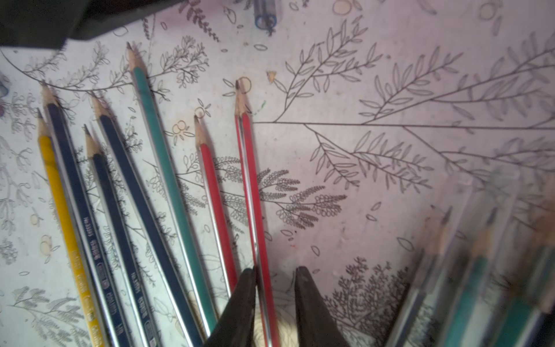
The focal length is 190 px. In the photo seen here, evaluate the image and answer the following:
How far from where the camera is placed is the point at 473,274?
0.266 ft

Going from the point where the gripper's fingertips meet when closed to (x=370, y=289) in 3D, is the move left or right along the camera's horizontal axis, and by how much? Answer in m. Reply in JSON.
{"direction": "right", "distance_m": 0.045}

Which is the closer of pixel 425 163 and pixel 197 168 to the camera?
pixel 425 163

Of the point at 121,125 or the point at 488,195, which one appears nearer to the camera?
the point at 488,195

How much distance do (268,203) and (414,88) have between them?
0.269 ft

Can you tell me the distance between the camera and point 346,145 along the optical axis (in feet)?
0.299

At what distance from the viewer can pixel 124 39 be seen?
11.4 centimetres

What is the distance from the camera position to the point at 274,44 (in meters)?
0.096

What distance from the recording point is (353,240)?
92 millimetres

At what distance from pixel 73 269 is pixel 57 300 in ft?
0.128

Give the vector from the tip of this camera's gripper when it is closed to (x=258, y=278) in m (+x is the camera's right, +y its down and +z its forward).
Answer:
(-0.009, 0.001, 0.005)

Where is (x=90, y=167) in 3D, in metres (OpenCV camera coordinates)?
(-0.110, -0.002, 0.116)

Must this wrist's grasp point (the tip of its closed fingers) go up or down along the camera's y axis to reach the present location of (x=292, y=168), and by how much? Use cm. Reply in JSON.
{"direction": "up", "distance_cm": 5.2}

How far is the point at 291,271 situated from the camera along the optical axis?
0.099 metres

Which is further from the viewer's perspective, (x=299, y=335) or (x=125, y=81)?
(x=125, y=81)

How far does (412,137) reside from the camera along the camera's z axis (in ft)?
0.280

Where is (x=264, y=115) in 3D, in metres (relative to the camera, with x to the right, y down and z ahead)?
(-0.005, -0.026, 0.099)

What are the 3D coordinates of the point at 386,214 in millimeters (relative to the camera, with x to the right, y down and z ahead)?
(51, 19, 89)

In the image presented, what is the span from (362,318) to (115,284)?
0.147 meters

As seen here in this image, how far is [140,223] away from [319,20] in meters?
0.135

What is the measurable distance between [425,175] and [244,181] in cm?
8.3

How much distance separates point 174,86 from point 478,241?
0.526ft

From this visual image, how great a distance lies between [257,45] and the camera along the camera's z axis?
98mm

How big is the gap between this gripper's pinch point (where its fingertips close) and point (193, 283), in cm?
4.5

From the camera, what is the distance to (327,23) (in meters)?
0.091
